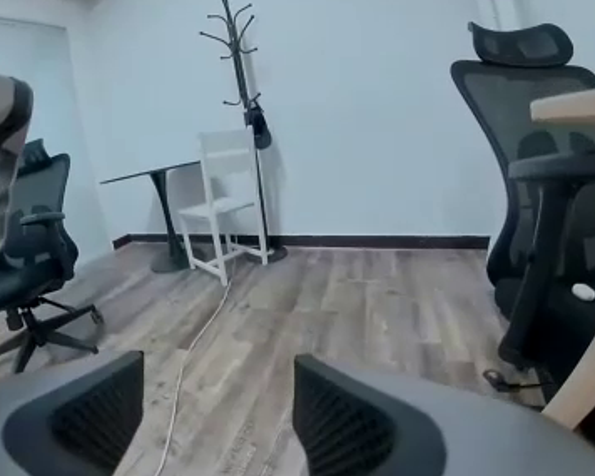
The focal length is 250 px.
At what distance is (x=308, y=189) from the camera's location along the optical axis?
170.5cm

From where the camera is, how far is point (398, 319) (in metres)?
1.053

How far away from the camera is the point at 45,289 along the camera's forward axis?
64.9 cm

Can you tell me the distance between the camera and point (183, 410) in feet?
2.073

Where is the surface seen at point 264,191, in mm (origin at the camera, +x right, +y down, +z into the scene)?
(-222, -333, 1772)

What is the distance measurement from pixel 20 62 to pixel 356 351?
303.8 cm

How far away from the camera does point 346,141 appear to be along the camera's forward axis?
60.75 inches

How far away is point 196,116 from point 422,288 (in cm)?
177.8

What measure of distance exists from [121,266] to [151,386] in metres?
1.420

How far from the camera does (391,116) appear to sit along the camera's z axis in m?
1.440

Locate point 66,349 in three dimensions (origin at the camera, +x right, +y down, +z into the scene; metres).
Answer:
(-0.992, 0.539, 0.762)

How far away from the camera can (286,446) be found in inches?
22.18

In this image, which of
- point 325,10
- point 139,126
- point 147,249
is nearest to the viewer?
point 325,10

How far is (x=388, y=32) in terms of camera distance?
1258 mm

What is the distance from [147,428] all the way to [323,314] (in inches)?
31.70

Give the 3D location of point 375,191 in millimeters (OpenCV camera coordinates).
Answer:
(494, -287, 1622)

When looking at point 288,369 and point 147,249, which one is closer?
point 288,369

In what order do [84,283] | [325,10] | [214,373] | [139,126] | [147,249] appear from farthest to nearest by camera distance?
[147,249] > [139,126] > [84,283] > [325,10] > [214,373]

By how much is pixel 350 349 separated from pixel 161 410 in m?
0.673

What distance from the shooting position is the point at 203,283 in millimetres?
1431

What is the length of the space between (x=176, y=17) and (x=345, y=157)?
5.321 ft

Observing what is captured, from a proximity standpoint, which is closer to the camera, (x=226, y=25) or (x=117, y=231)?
(x=226, y=25)

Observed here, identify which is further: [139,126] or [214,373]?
[139,126]
